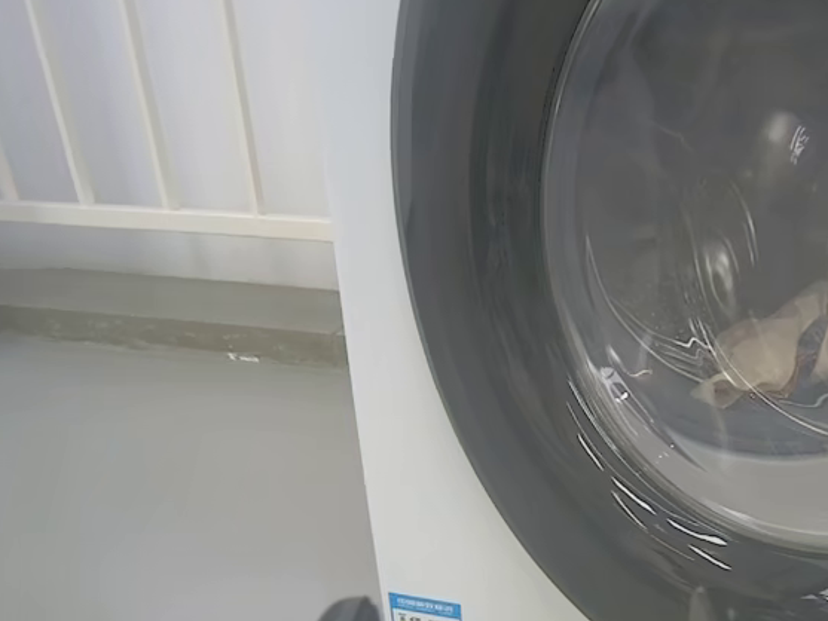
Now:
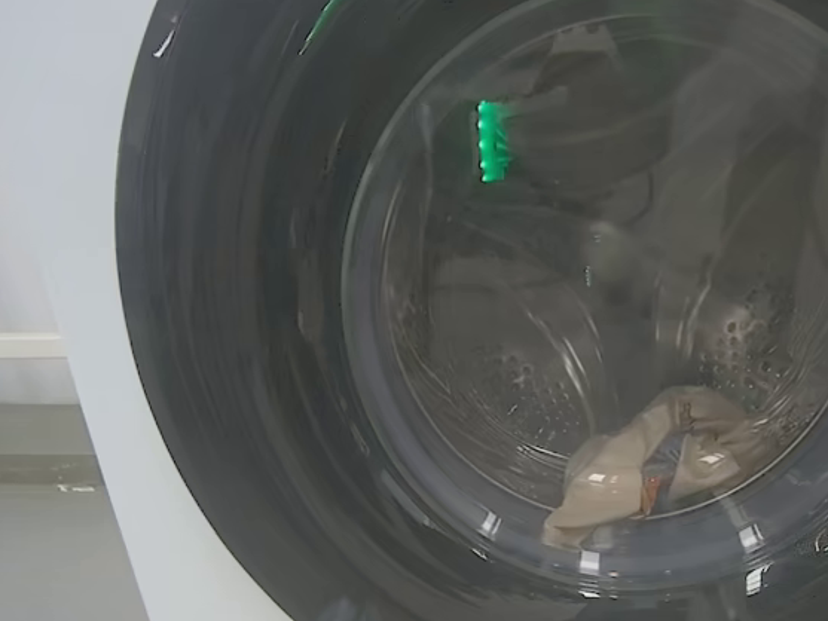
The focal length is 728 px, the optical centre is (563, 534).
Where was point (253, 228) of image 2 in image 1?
[500, 98]
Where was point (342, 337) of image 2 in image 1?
[552, 202]
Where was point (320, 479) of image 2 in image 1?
[520, 323]
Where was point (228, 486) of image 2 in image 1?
[448, 321]
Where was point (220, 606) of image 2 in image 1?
[417, 431]
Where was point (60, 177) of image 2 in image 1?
[346, 46]
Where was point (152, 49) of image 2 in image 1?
out of view
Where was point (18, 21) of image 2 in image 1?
out of view
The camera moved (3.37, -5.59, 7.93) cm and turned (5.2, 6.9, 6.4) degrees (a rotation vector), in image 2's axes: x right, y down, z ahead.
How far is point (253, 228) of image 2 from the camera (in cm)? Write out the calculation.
Match in image 1: (500, 98)
Lens distortion: small
With the camera's turn undone = (500, 98) rotated by (-5.2, -6.9, -6.4) degrees = (372, 189)
Disparity in x = 372 - 253 = 119 px
Pixels from centre = 372 - 563 = -191 px
Depth = (focal length * move right - pixels from centre * move ahead) / disparity = (728 * 3.37 - (-191) * 7.93) / 119 = (2453.36 - (-1514.63)) / 119 = 3967.99 / 119 = 33.3 cm
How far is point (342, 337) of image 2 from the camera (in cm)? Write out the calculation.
Match in image 1: (552, 202)
Lens distortion: small
With the camera's turn undone = (552, 202) rotated by (-5.2, -6.9, -6.4) degrees = (433, 283)
Disparity in x = 433 - 342 = 91 px
Pixels from centre = 433 - 563 = -130 px
Depth = (focal length * move right - pixels from centre * move ahead) / disparity = (728 * 3.37 - (-130) * 7.93) / 91 = (2453.36 - (-1030.9)) / 91 = 3484.26 / 91 = 38.3 cm
